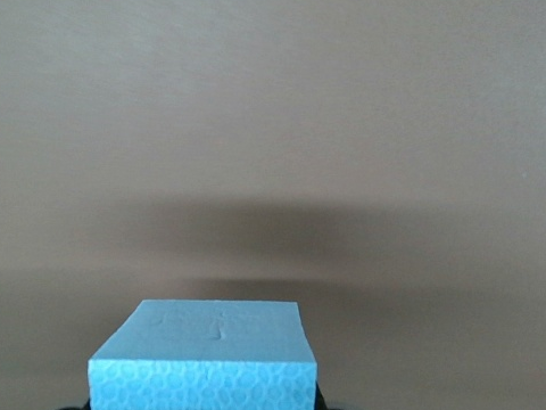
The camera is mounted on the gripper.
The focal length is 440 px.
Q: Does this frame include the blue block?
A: Yes.
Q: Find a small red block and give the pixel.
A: I don't see the small red block anywhere in the frame.
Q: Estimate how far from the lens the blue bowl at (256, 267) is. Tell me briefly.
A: I can't see the blue bowl here.
